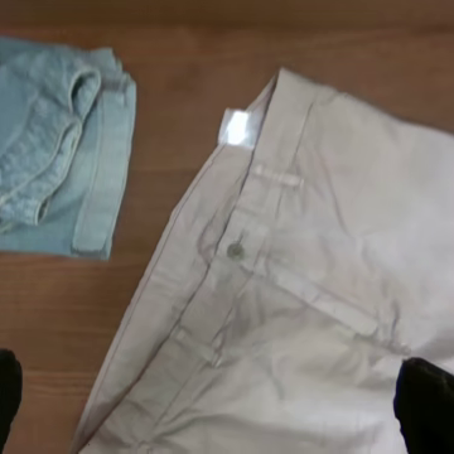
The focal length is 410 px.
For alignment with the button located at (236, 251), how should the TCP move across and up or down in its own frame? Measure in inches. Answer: 1.0 to the right, 5.3 down
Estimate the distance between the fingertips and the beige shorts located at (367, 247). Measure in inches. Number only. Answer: 14.3
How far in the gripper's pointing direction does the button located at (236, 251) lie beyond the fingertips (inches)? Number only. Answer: 11.8
